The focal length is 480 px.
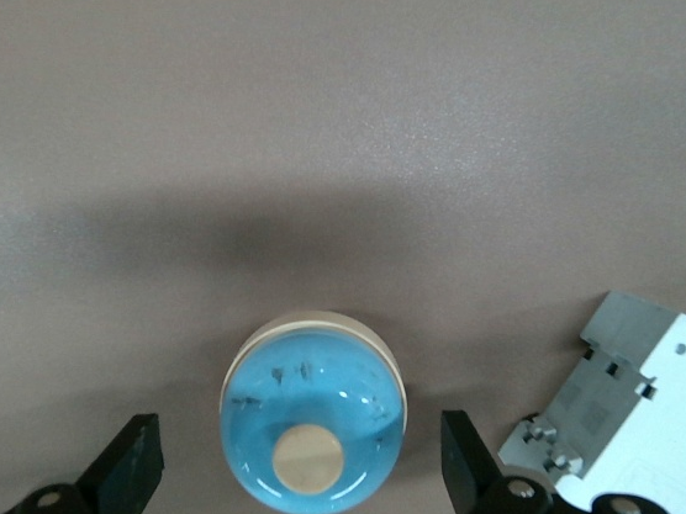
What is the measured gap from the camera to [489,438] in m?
0.174

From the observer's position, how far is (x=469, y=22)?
6.12 inches

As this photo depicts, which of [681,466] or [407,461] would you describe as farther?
[407,461]

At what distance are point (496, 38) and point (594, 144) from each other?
0.048 m

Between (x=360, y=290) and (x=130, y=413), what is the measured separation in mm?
96

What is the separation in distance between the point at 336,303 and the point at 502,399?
0.069 meters

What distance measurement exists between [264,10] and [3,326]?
0.474 feet

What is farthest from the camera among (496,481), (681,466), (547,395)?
(547,395)

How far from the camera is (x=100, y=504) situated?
11.1 centimetres

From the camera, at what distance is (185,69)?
15.7cm

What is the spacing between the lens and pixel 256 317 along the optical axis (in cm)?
16.8

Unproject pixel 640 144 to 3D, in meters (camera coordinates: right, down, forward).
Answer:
(0.100, -0.038, 0.160)

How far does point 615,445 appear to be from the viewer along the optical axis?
13.8 centimetres

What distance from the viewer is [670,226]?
0.164 metres

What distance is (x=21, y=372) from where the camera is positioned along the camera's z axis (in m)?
0.170

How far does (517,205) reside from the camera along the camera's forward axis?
16.3cm

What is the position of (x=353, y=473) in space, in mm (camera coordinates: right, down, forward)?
(3, 62, 138)

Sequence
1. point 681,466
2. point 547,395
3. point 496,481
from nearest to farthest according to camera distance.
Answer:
point 496,481 < point 681,466 < point 547,395

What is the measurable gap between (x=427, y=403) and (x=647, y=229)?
9.7cm

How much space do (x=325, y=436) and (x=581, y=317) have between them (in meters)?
0.100

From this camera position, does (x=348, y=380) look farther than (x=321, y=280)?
No

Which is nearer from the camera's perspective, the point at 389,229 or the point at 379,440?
the point at 379,440

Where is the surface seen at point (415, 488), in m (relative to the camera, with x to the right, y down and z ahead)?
(0.026, 0.085, 0.176)
